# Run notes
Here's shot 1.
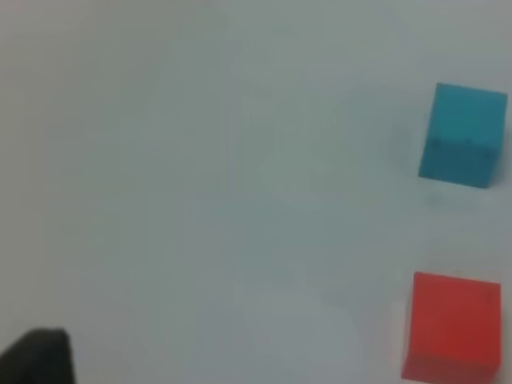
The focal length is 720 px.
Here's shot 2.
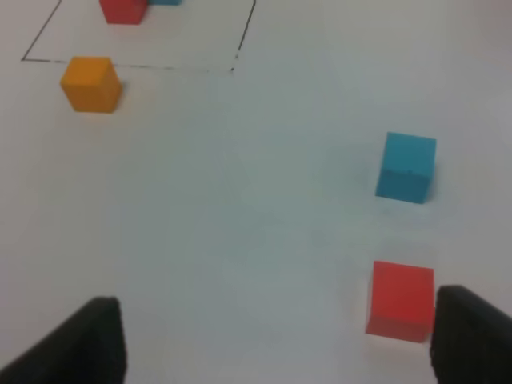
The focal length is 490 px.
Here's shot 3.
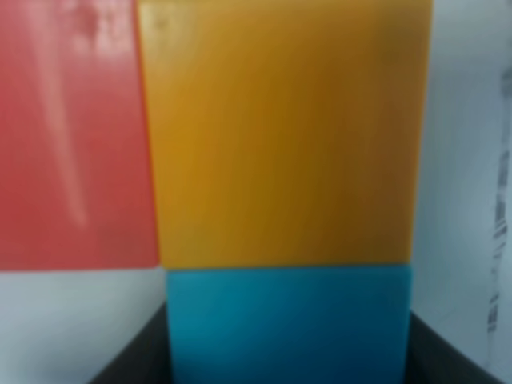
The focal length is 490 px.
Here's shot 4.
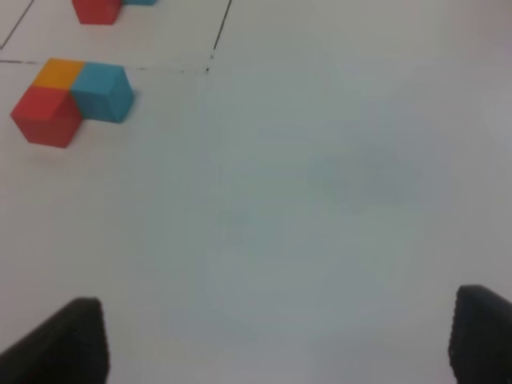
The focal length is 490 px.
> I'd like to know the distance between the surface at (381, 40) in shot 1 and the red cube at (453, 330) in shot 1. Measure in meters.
That's roughly 0.226 m.
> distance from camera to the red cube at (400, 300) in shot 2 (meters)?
It's 0.323 m away.
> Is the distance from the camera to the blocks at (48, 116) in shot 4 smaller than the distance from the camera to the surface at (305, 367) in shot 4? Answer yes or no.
No
